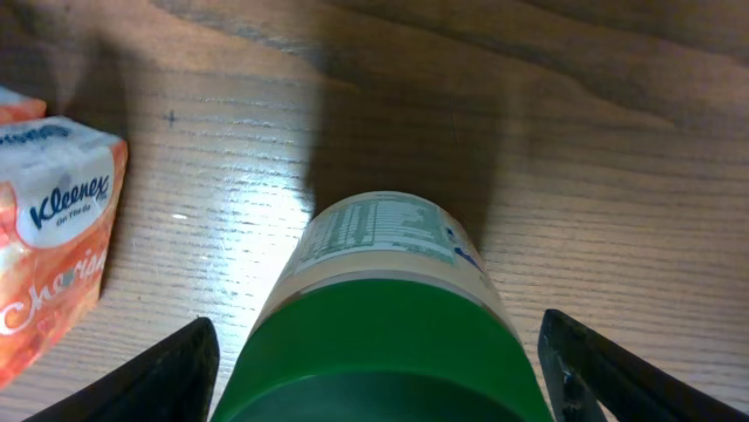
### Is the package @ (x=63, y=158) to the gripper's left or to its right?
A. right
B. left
B

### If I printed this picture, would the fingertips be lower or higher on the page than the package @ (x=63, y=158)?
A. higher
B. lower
B

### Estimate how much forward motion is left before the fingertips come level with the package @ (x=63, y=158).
1.1 inches.

